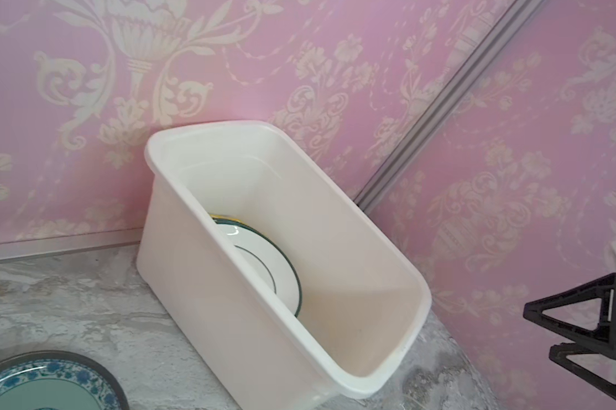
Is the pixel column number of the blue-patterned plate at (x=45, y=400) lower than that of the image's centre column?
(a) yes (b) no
a

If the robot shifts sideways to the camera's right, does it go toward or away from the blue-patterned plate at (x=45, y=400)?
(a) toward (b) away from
b

